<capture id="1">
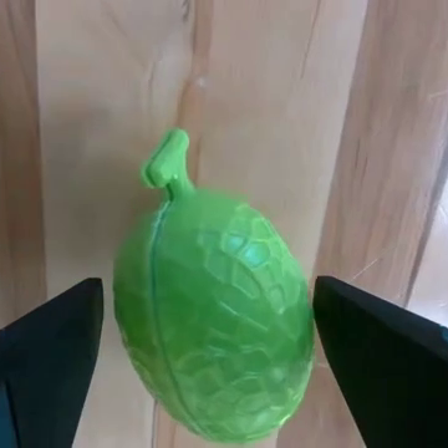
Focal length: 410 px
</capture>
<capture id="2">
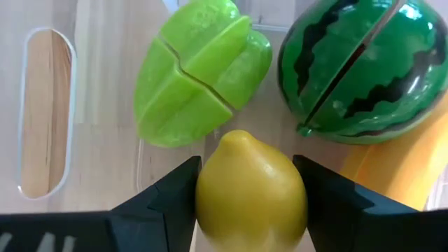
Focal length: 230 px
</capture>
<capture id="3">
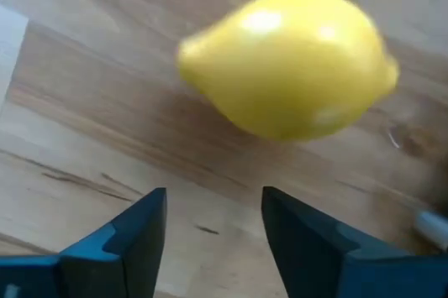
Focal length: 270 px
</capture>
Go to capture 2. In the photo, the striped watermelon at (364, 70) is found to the right of the gripper.
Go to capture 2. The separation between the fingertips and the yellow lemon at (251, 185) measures 3.4 centimeters.
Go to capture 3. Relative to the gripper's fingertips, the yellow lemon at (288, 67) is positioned 1.5 centimeters right, 5.1 centimeters up and 1.9 centimeters back.
